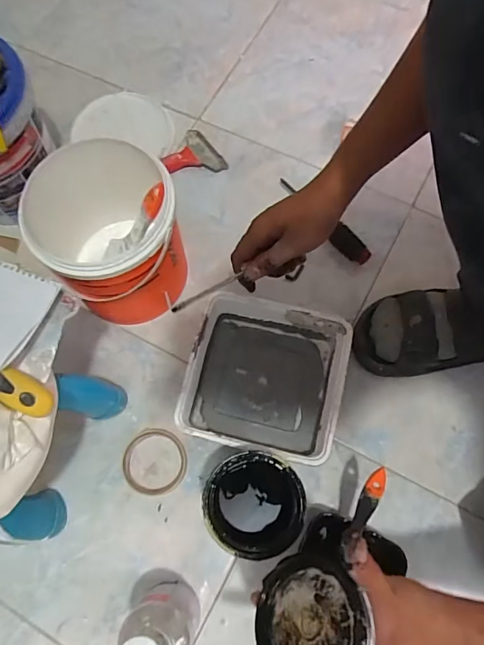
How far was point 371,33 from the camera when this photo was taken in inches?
33.65

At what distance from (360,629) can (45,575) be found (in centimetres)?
41.8

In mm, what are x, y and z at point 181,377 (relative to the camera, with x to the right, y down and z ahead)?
(-90, 82, 630)

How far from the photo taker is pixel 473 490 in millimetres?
571

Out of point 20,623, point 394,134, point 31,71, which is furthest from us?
point 31,71

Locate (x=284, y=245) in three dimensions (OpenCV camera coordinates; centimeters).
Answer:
(4.5, -8.3, 48.8)

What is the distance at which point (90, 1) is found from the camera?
2.817 feet

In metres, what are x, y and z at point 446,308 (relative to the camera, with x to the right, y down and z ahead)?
(0.274, -0.016, 0.609)

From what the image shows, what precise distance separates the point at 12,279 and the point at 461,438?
586mm

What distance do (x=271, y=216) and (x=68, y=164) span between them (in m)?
0.258

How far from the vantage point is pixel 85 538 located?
0.547 m

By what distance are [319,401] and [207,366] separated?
16.6 cm

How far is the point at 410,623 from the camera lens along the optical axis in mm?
316

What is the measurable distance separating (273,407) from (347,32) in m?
0.718

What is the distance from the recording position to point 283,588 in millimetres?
355

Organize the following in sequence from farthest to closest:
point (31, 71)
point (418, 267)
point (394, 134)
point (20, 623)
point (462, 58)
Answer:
point (31, 71), point (418, 267), point (20, 623), point (394, 134), point (462, 58)

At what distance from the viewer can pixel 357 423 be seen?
1.973 ft

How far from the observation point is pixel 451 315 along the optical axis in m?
0.600

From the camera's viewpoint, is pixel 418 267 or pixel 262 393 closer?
pixel 262 393

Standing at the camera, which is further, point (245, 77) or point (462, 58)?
point (245, 77)

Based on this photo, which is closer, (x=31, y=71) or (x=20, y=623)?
(x=20, y=623)

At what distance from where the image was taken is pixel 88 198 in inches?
22.69

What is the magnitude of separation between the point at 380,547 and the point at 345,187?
395mm
